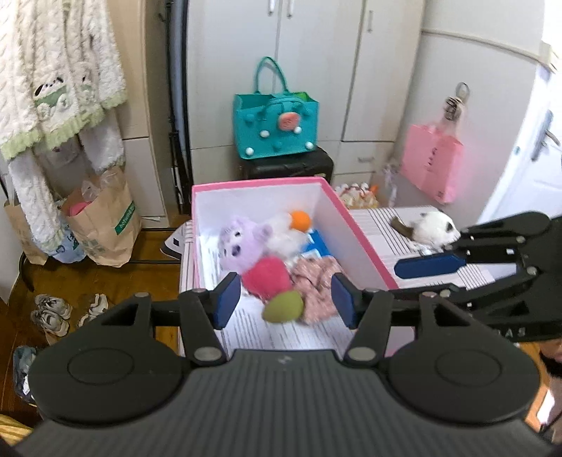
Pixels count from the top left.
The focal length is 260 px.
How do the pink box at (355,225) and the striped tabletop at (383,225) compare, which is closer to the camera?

the pink box

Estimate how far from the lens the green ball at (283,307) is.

314 millimeters

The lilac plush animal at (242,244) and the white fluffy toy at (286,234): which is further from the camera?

the white fluffy toy

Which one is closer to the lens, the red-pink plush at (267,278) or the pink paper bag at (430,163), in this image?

the red-pink plush

